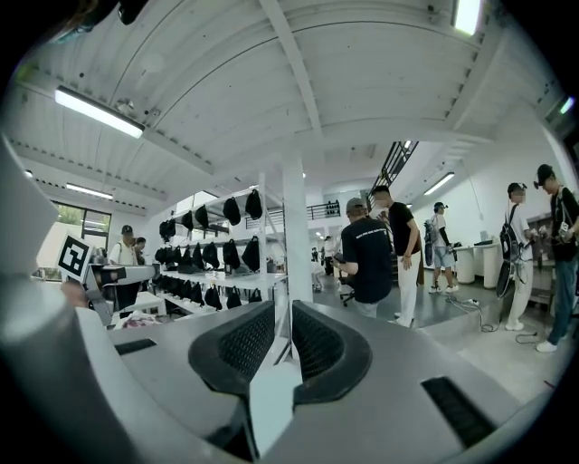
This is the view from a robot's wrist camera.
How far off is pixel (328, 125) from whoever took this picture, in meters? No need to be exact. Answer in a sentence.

I'd say 1.5 m.

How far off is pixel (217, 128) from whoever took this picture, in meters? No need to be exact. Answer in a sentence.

I'd say 1.4 m.

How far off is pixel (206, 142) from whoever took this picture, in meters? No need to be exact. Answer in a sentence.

I'd say 1.6 m.

